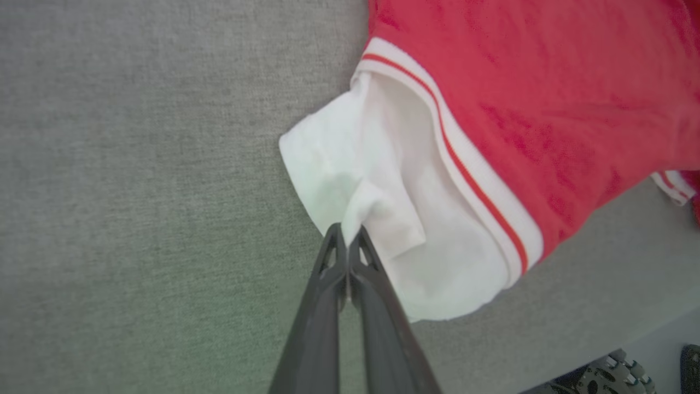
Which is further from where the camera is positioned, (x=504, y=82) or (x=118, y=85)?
(x=504, y=82)

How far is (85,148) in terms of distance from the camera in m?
0.099

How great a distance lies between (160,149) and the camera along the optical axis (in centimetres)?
10.4

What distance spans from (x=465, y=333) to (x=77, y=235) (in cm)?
17.5

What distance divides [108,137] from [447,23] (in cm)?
16.6

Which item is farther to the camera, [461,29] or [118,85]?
[461,29]

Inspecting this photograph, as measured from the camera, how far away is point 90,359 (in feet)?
0.314

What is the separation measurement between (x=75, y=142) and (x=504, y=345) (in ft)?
0.716

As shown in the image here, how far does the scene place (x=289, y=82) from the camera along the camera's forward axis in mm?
119

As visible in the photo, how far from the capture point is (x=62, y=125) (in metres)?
0.098

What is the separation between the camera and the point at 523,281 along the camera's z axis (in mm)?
146

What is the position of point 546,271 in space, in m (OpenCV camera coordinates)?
(0.113, 0.048, 0.150)

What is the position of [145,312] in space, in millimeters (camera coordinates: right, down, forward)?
(-79, 48, 101)

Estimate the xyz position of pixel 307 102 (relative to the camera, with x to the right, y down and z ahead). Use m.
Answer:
(-0.019, -0.038, 0.120)

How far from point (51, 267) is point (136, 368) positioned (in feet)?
0.163

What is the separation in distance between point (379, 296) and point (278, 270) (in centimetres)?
5.9

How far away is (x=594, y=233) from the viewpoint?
16.0 centimetres

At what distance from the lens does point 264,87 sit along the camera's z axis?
0.117 metres

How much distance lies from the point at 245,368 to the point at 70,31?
159 millimetres

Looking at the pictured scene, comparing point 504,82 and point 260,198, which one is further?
point 504,82

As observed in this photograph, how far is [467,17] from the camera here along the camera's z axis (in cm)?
14.6
